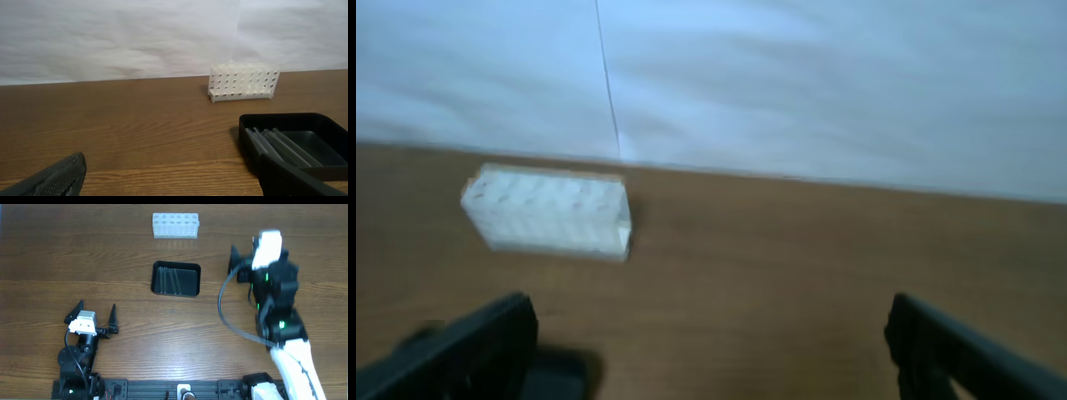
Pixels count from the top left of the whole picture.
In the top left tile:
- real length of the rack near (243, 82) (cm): 18.6
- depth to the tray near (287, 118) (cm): 36.1
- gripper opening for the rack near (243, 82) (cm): 9.7
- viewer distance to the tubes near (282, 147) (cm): 33.5
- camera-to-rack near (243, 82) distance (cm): 46.7
